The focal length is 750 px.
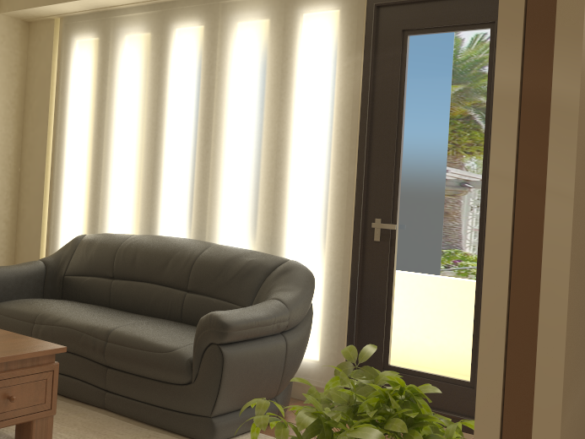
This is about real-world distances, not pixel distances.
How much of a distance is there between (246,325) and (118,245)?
1649 millimetres

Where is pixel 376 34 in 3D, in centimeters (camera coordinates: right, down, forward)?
(49, -109, 438)

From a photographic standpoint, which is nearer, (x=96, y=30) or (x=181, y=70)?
(x=181, y=70)

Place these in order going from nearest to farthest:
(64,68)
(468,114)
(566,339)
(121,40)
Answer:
(566,339) < (468,114) < (121,40) < (64,68)

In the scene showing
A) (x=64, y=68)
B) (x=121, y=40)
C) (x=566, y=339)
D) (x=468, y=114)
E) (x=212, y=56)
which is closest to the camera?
(x=566, y=339)

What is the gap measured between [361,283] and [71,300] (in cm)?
199

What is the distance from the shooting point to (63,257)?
5.35m

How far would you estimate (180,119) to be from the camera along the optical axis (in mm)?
5230

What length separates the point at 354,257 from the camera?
4437mm

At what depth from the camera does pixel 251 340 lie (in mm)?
3865

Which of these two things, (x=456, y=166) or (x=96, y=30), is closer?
(x=456, y=166)

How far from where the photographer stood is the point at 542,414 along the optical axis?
965mm

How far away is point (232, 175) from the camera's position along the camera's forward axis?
16.2 feet

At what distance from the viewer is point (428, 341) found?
4228 mm

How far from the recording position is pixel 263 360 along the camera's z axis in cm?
391

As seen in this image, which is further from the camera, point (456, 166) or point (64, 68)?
point (64, 68)

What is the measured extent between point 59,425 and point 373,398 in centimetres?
288

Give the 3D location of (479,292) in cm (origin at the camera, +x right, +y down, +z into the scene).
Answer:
(99, 39, 404)

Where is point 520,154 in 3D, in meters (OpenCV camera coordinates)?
(0.30, -0.09, 0.98)

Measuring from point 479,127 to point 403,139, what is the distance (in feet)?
1.49

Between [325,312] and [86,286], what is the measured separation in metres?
1.71

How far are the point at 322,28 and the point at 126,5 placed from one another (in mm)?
1772

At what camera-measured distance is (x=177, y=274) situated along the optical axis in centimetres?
465
